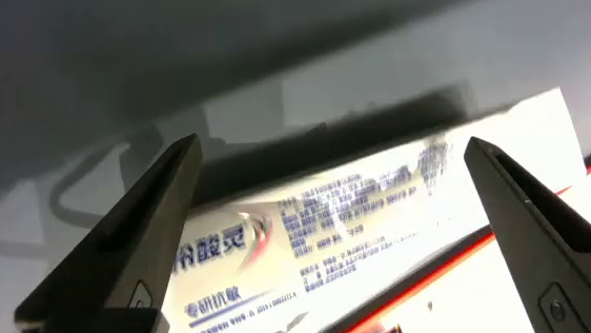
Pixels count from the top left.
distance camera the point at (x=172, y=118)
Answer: Roughly 16.5 centimeters from the viewpoint.
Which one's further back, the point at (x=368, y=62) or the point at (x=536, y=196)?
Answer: The point at (x=368, y=62) is the farther one.
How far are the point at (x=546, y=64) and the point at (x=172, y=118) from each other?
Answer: That's roughly 22.5 centimeters.
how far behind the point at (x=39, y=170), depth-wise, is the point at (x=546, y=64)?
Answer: Around 6.2 centimeters deeper.
